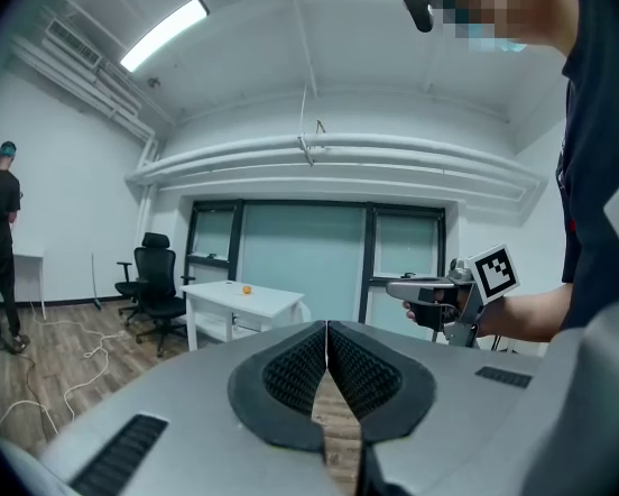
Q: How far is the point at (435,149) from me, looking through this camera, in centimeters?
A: About 102.0 cm
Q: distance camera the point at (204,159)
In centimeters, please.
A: About 169.1 cm
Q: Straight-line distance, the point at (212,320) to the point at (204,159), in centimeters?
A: About 214.4 cm
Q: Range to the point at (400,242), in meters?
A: About 1.813 m
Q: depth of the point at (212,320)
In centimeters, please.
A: About 224.2 cm
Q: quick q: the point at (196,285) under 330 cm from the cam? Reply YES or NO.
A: YES
